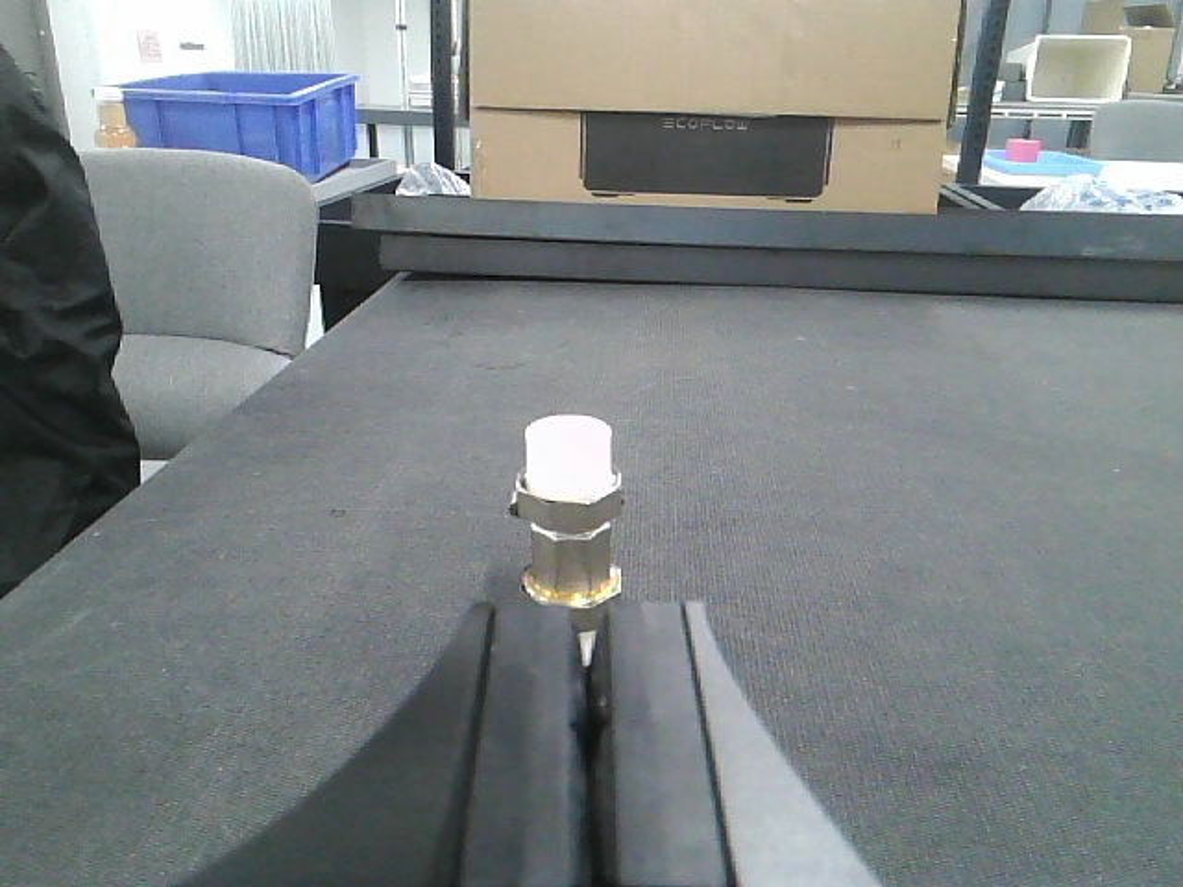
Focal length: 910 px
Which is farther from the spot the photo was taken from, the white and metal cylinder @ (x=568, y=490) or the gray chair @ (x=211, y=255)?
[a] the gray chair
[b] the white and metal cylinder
a
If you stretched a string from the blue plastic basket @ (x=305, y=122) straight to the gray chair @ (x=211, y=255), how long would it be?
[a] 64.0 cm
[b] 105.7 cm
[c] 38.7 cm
c
